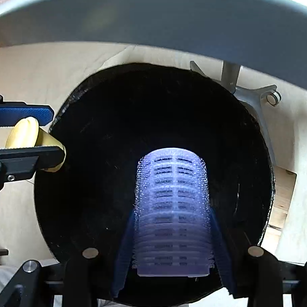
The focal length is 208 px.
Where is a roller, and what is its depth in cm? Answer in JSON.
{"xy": [172, 206], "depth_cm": 10.3}
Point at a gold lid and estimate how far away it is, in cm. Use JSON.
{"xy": [22, 136], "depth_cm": 10.3}
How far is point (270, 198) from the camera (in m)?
0.17
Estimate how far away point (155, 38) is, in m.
0.07
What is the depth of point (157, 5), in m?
0.06
